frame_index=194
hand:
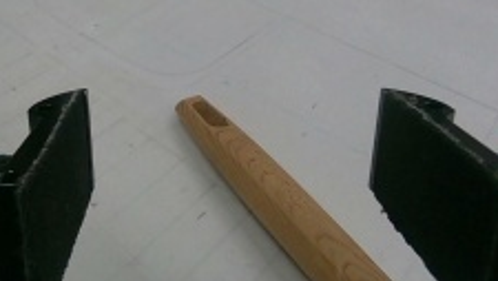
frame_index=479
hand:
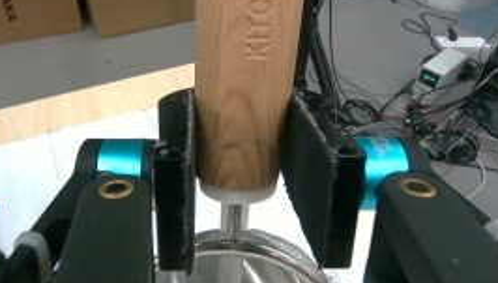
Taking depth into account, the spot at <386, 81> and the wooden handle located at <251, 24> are 174.7 centimeters apart.
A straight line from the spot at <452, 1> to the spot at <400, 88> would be 87.9 centimeters long.
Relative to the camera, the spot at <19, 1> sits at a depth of 166.1 centimeters.
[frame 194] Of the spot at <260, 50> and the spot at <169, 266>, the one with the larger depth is the spot at <260, 50>.
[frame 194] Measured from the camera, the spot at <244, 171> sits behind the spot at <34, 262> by 12.6 centimeters.
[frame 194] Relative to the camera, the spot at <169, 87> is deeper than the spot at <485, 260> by 16.9 centimeters.
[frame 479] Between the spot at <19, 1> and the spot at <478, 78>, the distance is 192.1 centimeters.
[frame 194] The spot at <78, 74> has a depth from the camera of 24.6 centimeters.
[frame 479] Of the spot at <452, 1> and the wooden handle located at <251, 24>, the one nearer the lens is the wooden handle located at <251, 24>.
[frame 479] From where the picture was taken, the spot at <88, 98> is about 56.4 centimeters away.
